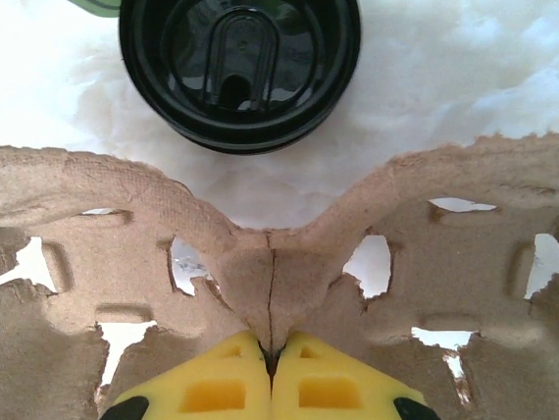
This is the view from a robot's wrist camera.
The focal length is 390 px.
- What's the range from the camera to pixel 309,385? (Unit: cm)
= 7.1
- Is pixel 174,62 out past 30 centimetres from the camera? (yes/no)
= no
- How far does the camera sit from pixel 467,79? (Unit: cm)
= 16.4
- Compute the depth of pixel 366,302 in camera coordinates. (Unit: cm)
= 10.6
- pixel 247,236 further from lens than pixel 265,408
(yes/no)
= yes
